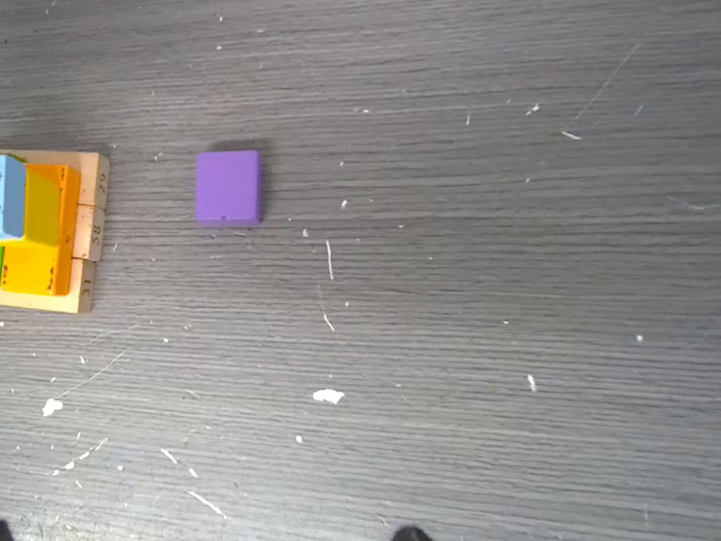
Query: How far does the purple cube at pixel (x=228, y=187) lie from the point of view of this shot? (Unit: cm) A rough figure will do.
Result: around 23 cm
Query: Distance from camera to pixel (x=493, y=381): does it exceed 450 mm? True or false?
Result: false
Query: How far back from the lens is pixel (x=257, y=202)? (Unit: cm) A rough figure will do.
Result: around 23 cm
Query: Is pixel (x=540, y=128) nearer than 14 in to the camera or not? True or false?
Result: true
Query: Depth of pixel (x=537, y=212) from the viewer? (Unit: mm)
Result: around 248 mm
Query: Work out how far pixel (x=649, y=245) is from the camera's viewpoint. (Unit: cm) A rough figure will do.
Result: around 25 cm
